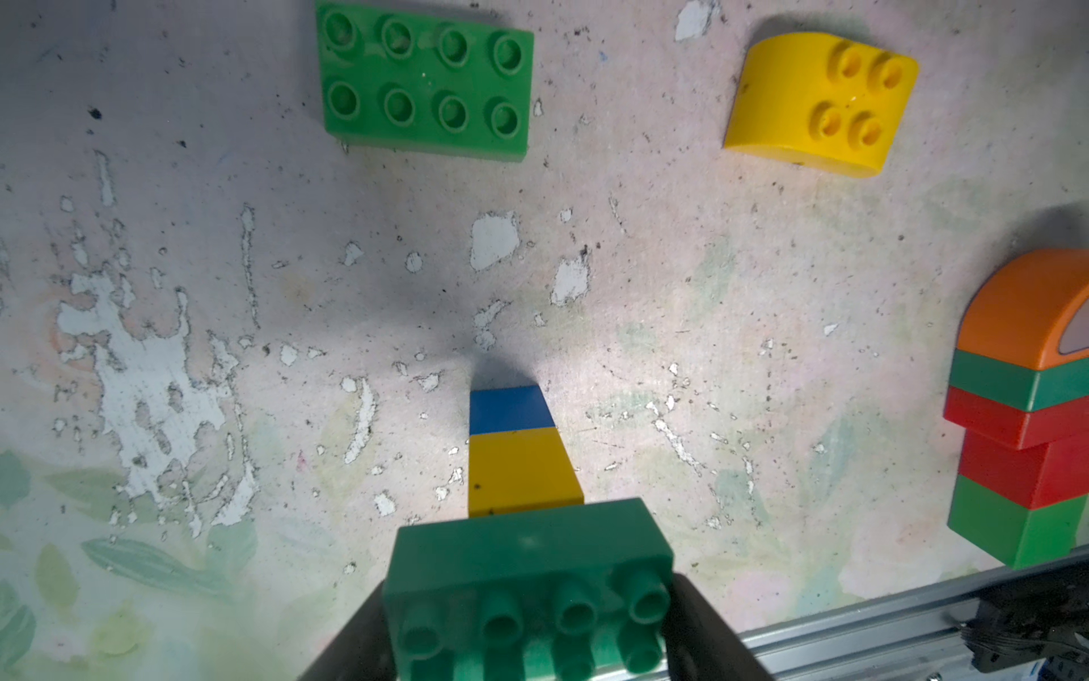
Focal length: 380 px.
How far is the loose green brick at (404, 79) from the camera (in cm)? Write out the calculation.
True size ≈ 6.2 cm
Edges: (319, 67), (530, 98)
Size in the image = √((530 − 319)² + (98 − 67)²) = 213 px
Distance = focal length × true size / size in the image = 380 × 6.2 / 213 = 11.1 cm
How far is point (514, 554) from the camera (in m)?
0.08
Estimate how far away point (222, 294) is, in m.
0.14
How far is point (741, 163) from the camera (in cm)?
14.9
